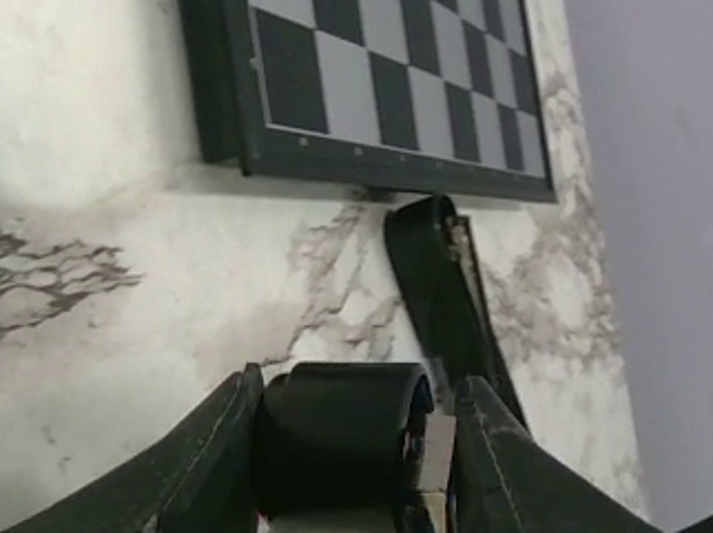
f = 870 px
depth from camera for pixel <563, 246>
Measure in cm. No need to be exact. 60
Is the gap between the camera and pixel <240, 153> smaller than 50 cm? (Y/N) Y
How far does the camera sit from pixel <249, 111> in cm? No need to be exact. 24
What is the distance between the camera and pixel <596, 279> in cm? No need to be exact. 67
